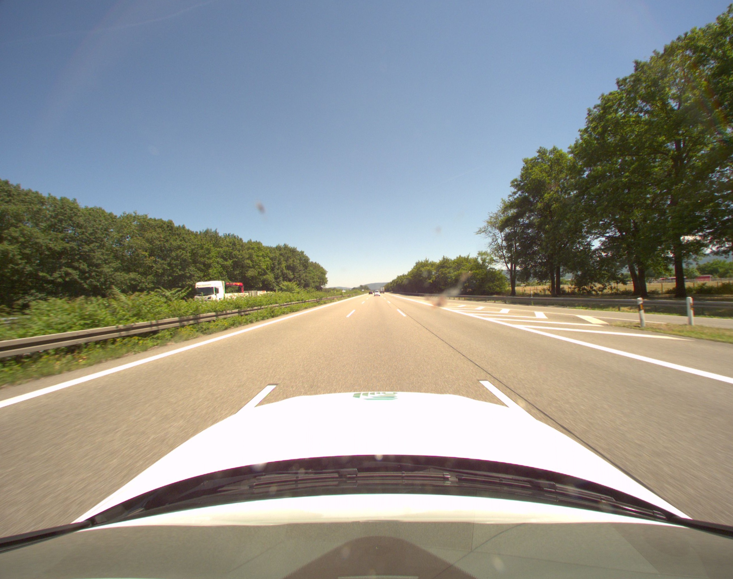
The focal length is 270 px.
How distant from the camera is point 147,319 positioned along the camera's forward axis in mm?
8444

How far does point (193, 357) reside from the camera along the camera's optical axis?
6.52 meters

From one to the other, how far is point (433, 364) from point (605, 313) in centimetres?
1626

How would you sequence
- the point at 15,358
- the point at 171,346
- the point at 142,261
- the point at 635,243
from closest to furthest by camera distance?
the point at 15,358 < the point at 171,346 < the point at 635,243 < the point at 142,261

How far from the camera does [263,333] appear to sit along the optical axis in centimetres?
1022

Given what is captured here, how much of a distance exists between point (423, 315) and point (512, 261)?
3192 cm

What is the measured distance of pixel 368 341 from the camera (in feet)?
26.7

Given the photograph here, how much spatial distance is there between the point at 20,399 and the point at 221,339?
194 inches

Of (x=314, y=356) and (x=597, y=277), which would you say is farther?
(x=597, y=277)

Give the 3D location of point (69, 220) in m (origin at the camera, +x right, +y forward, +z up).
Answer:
(-44.12, 40.09, 9.70)

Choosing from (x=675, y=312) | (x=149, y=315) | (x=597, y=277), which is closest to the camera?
(x=149, y=315)

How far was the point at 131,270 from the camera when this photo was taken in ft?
169

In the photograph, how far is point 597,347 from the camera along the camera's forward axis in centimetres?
687

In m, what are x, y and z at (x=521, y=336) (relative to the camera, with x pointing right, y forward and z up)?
(4.62, 8.49, -1.50)

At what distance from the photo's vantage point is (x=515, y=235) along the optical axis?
125 ft

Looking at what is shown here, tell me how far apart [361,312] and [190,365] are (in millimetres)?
14374

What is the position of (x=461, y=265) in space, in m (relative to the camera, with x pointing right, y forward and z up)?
(20.50, 62.51, 5.02)

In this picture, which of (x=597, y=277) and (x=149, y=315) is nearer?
(x=149, y=315)

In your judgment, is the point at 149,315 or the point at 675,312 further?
the point at 675,312

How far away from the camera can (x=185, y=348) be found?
25.2 feet

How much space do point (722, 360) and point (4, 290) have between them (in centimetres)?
6191

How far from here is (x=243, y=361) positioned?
19.8 ft

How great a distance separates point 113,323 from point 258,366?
4998 mm
